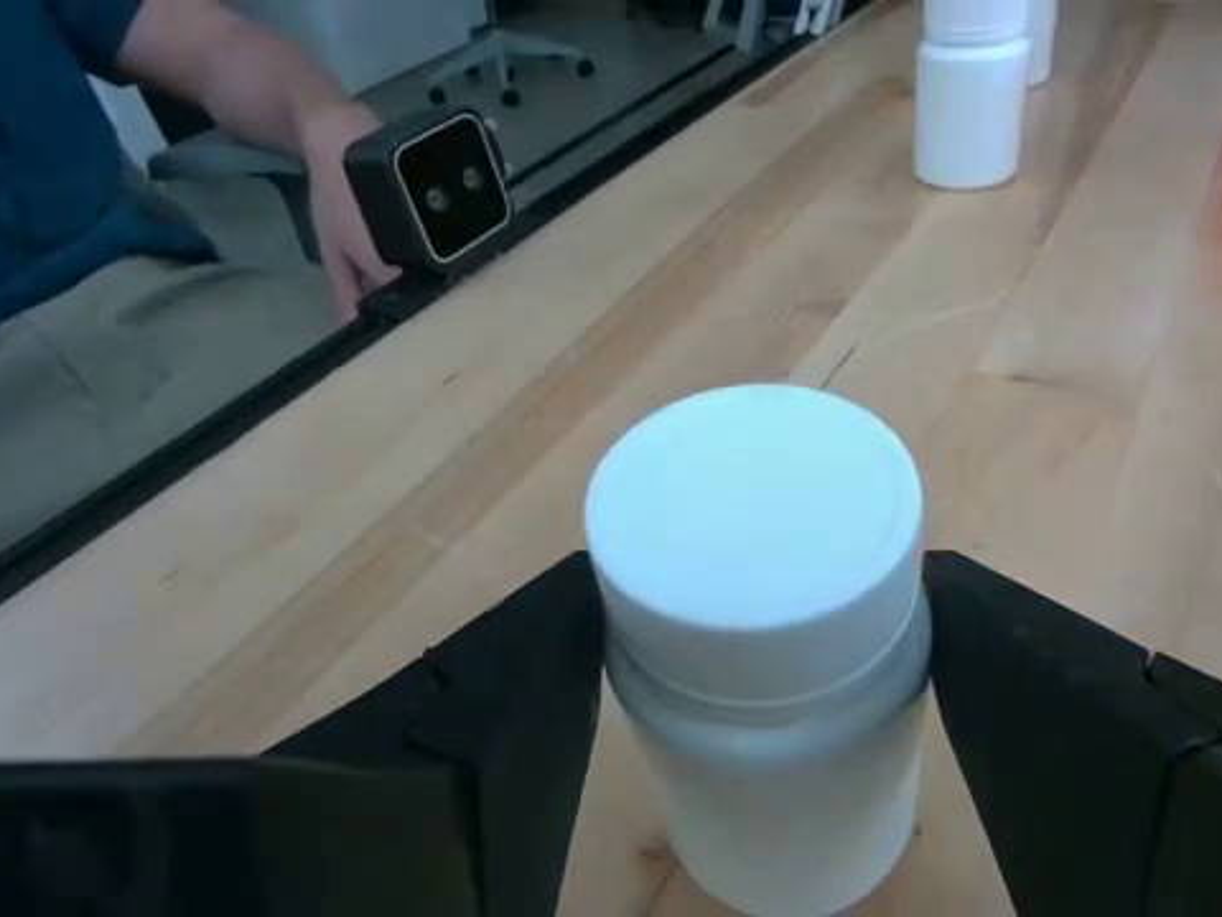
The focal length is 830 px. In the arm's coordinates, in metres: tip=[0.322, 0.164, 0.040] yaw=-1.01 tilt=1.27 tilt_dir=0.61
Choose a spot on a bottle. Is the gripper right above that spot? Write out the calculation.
Bottle: at (759, 640)
Where the gripper would land: (781, 594)
Error right in the picture ≈ -0.002 m
Error up in the picture ≈ -0.016 m
Picture right, in the arm's axes = (cos(yaw), sin(yaw)) = (cos(-1.01), sin(-1.01)) = (0.532, -0.847)
Picture up, in the arm's axes = (-sin(yaw), cos(yaw)) = (0.847, 0.532)
Move = error right * picture right + error up * picture up = -0.002 * (0.532, -0.847) + (-0.016) * (0.847, 0.532) = (-0.015, -0.007) m
Target = tip + move = (0.322, 0.164) + (-0.015, -0.007) = (0.307, 0.157) m
Length of the move = sqrt((-0.015)^2 + (-0.007)^2) = 0.017 m
Lined up (within 0.02 m)? 0.017 < 0.02, so yes
